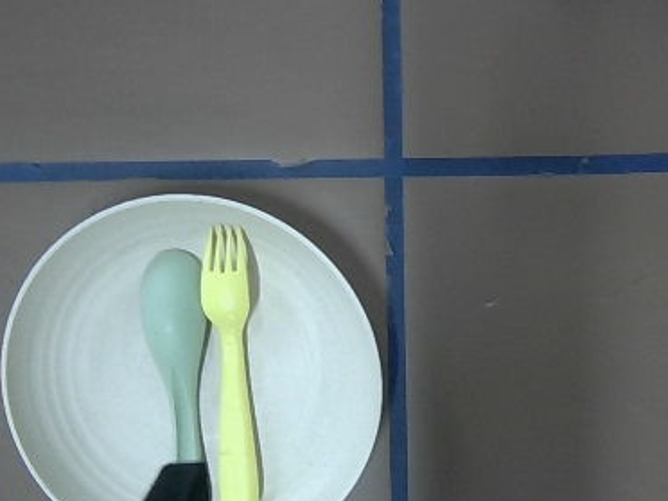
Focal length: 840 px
From the camera, how far is the plate at <81, 370>?
46.5 cm
What's the distance to the point at <483, 458> from the camera position?
45.7 cm
If I'm looking through this camera, how far away is the point at <550, 230>?
43.6 cm
Less than 80 cm between the lens and the point at <354, 286>? Yes or no?
yes
What depth would a depth sensor at the camera report for the point at <313, 395>?
45.8 cm
What is the distance between the camera and the point at <539, 442>?
45.3 cm
